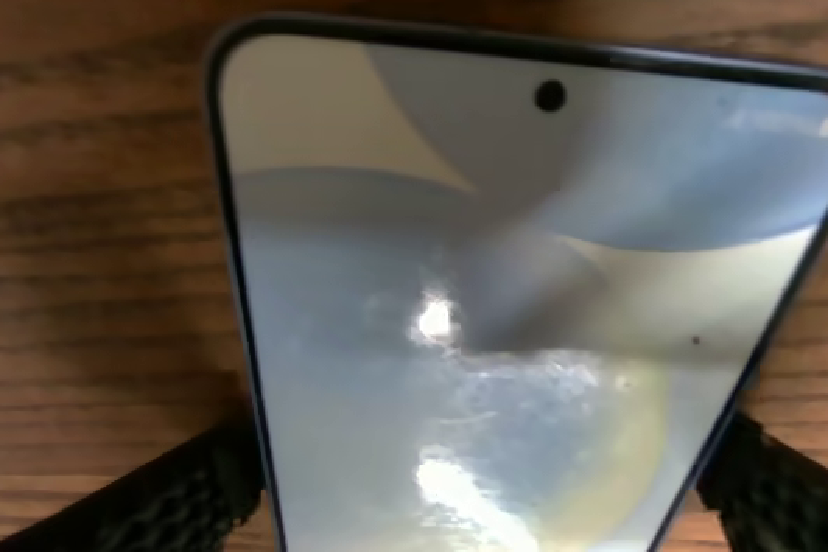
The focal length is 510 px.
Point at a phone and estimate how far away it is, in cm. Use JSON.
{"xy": [531, 210], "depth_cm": 6.3}
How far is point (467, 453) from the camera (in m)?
0.086
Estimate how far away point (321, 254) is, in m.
0.066
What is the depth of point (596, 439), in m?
0.084
